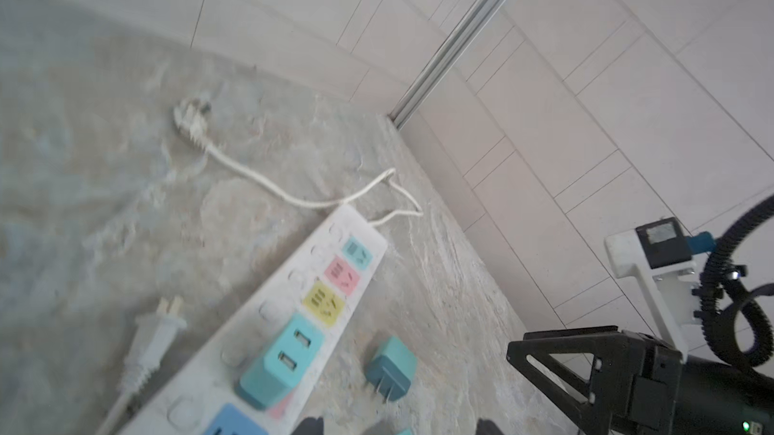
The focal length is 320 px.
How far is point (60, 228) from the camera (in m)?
0.216
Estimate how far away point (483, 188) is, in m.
0.713
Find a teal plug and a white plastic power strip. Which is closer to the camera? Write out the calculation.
Teal plug: pixel (273, 375), depth ≈ 18.2 cm
White plastic power strip: pixel (325, 276), depth ≈ 30.8 cm
Compare the depths: 18.2 < 30.8
Closer to the camera: teal plug
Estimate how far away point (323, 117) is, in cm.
54.2
